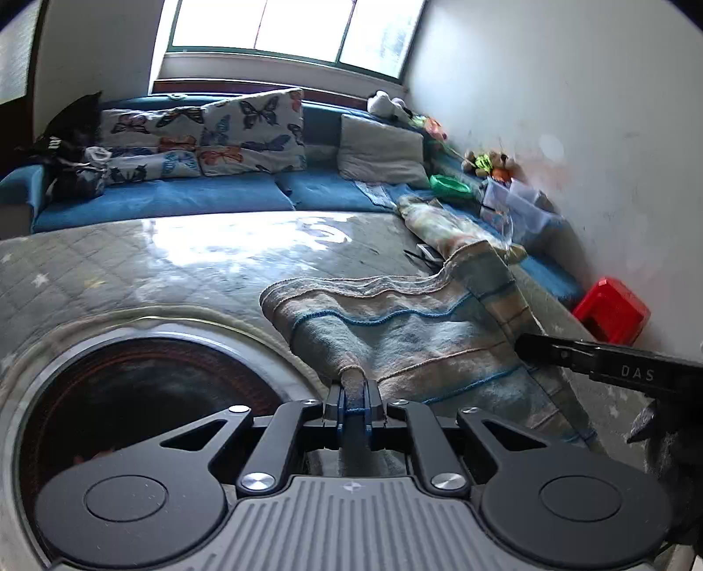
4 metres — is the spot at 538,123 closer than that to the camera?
yes
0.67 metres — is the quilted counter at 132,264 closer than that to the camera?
yes
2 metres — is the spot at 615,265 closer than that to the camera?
yes
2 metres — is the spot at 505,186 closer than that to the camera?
yes
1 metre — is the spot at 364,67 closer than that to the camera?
no
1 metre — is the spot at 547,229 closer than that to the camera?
no
